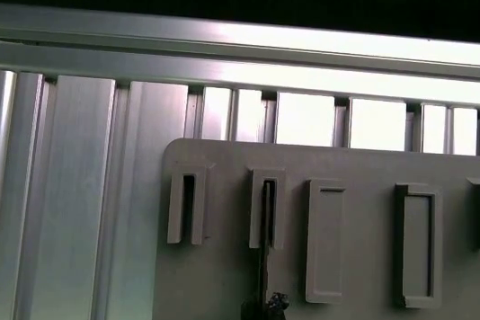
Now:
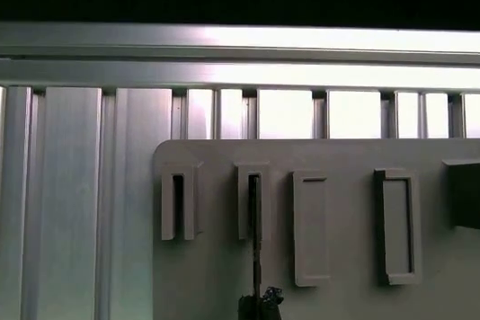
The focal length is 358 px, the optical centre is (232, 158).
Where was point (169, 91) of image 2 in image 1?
[185, 87]
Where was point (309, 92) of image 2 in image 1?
[332, 98]
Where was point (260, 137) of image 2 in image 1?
[277, 141]
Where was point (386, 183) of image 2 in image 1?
[407, 199]
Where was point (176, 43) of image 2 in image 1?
[196, 38]
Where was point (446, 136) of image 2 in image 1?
[473, 153]
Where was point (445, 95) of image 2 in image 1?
[474, 111]
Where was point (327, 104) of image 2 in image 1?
[350, 112]
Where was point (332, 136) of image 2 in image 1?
[352, 145]
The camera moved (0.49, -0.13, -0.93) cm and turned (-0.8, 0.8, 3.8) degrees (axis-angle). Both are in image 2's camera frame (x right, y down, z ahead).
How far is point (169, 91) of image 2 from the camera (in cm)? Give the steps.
In image 1: (185, 87)
Lens distortion: small
Without the rotation = (185, 87) rotated by (0.8, -0.8, -3.8) degrees = (175, 85)
Parallax in x = 175 - 169 = 6 px, too small to triangulate
Depth by eye ≈ 20.0 cm
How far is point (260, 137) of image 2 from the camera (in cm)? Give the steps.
In image 1: (277, 141)
Lens distortion: small
Without the rotation = (277, 141) rotated by (0.8, -0.8, -3.8) degrees = (271, 133)
Parallax in x = 271 - 260 = 11 px
Pixels from centre = 271 - 232 = 39 px
Depth = (focal length × move right - pixels from centre × move ahead) / parallax = (358 × 0.49 - 39 × (-0.93)) / 11 = (175.42 - (-36.27)) / 11 = 211.69 / 11 = 19.2 cm
